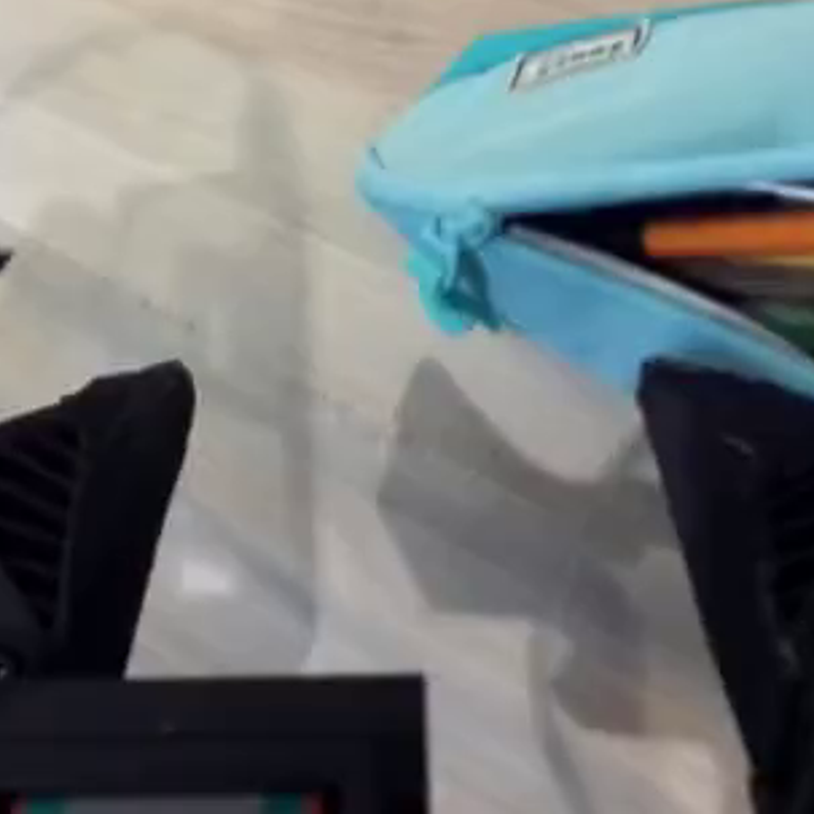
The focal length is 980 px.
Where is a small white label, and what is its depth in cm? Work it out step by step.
Pixel: (592, 52)
Endpoints: (513, 76), (649, 36)
Size in the image = √((649 − 513)² + (76 − 36)²) = 142 px
True size ≈ 3.4 cm
Depth = focal length × true size / size in the image = 980 × 3.4 / 142 = 23.5 cm
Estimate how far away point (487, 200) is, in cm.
19.1
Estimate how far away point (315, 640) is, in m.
0.317
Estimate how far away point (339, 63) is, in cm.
31.8
